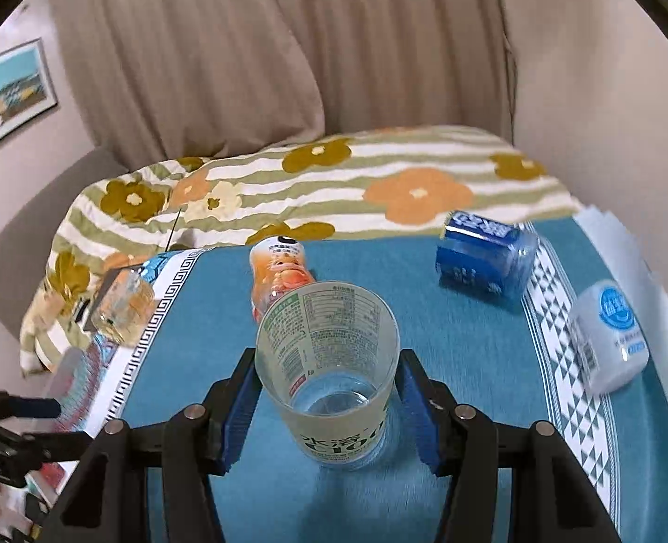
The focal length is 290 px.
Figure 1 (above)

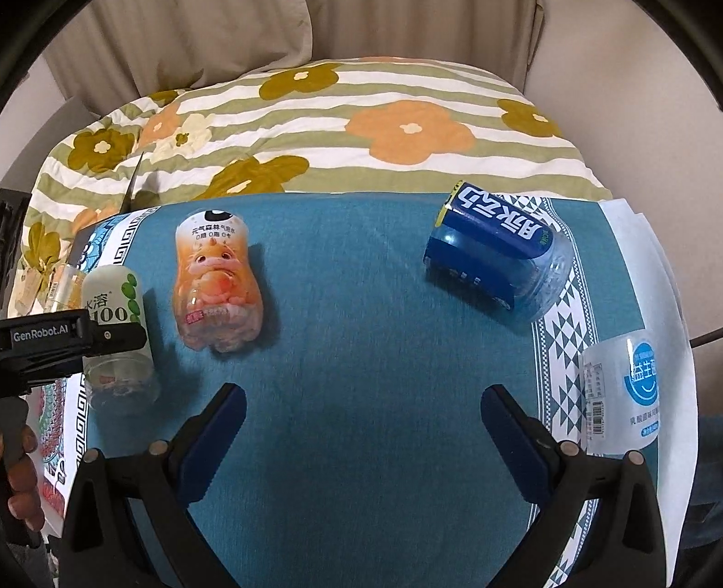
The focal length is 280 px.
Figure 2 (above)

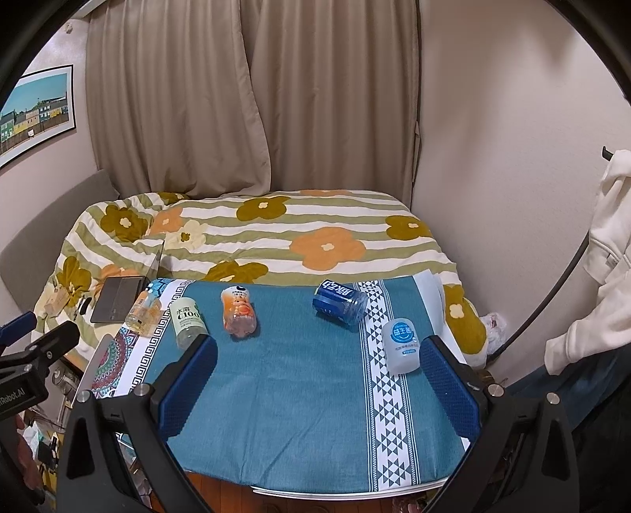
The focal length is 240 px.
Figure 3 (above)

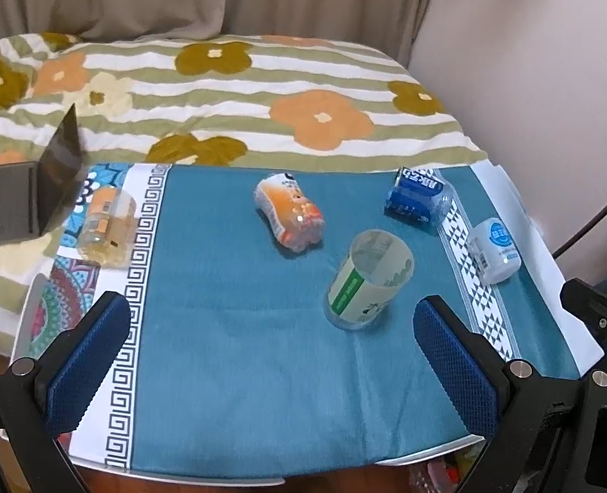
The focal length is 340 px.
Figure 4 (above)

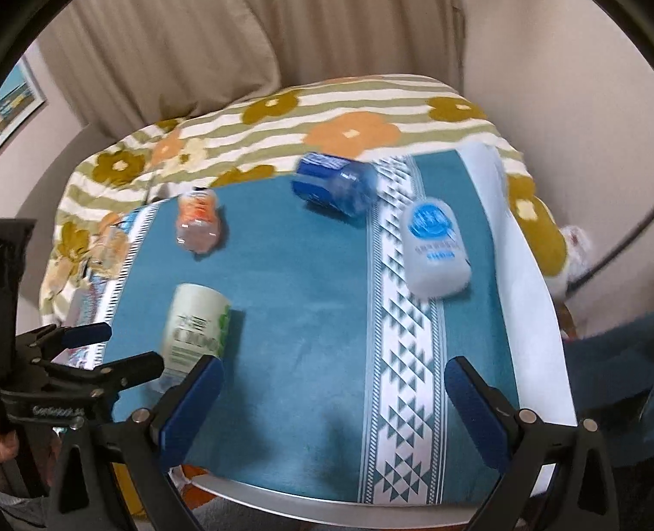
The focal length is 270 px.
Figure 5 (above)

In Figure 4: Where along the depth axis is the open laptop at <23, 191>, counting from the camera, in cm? 60 centimeters
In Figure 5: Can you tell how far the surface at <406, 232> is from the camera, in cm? 23 centimeters
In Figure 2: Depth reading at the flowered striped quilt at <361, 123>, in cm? 58 centimeters
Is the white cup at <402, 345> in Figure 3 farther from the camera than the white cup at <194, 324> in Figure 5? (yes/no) yes
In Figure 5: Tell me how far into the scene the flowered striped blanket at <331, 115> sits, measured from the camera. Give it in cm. 81 centimeters
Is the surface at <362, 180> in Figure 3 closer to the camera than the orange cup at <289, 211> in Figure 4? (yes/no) no
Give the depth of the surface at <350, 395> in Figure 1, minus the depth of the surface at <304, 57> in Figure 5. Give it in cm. -87 centimeters
